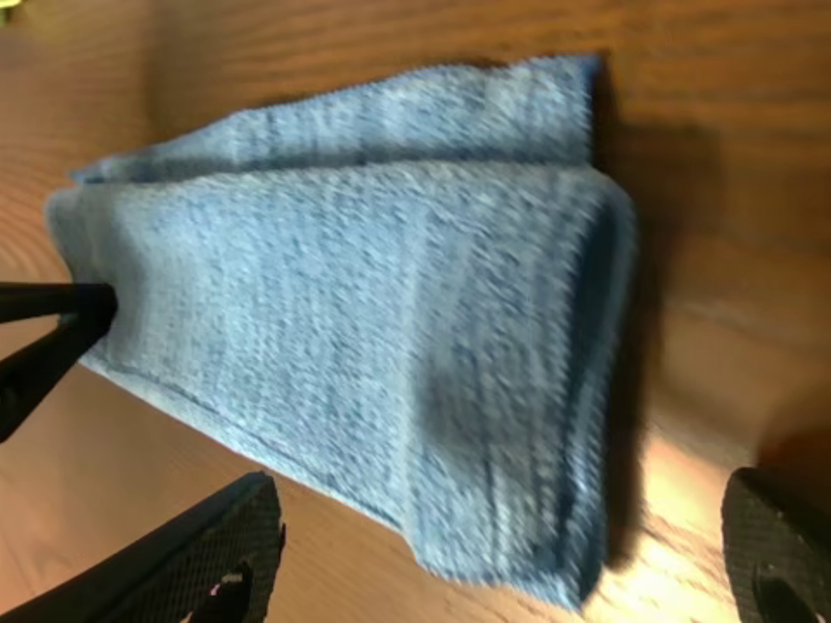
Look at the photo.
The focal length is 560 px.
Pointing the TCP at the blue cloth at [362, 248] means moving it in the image up.
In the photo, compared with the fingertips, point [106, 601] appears lower.
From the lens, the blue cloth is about 145 millimetres away.
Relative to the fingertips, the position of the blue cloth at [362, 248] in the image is higher.
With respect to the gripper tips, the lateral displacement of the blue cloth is 34 millimetres left.
